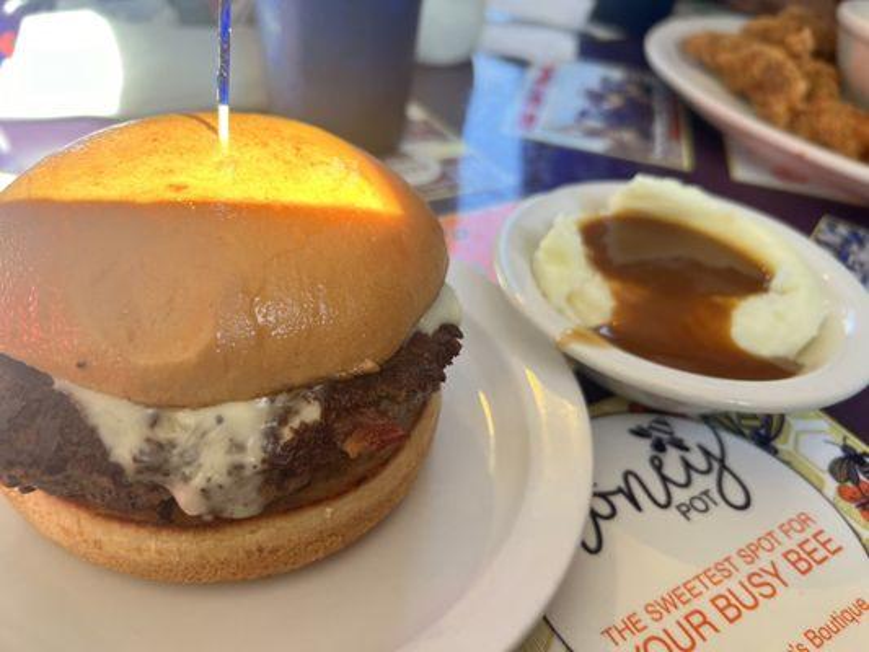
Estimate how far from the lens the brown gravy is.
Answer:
It's roughly 38.6 cm from the lens.
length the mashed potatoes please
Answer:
Best guess, 9.4 cm.
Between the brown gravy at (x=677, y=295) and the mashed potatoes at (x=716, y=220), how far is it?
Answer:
Approximately 4.3 cm.
